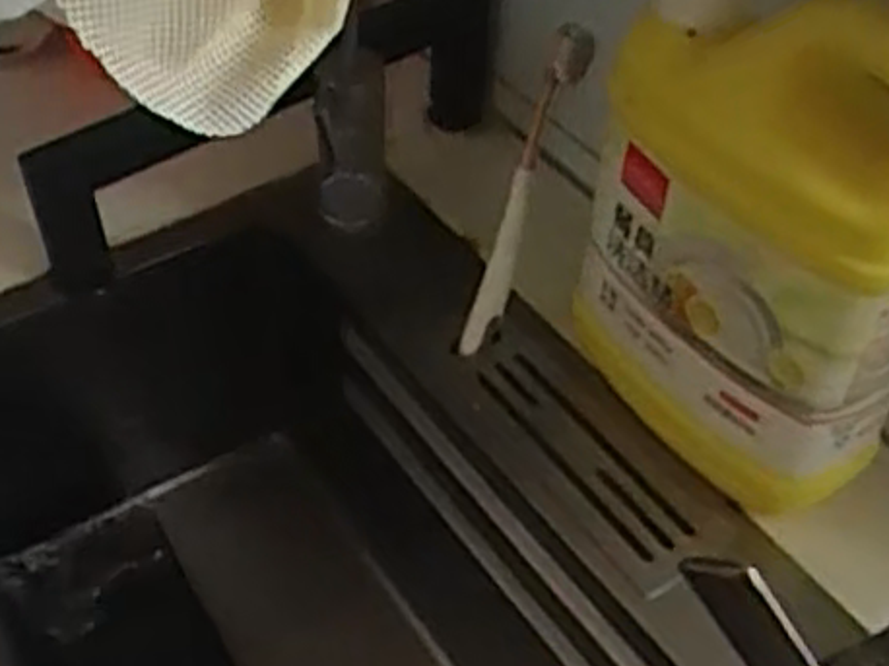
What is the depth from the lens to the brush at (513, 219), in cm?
59.6
